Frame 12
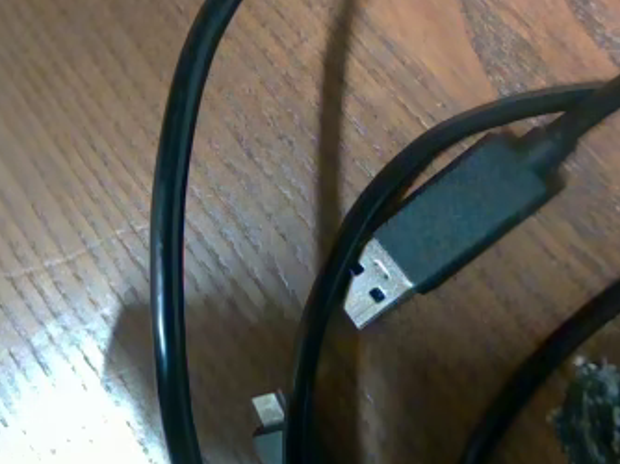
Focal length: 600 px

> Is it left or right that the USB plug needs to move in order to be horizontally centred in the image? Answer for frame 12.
left
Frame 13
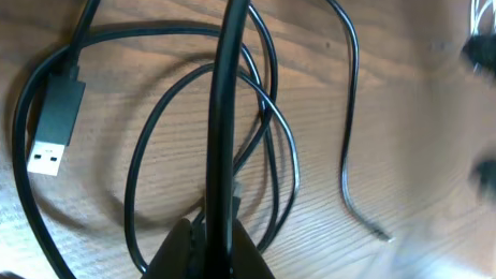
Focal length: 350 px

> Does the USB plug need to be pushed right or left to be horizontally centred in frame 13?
right
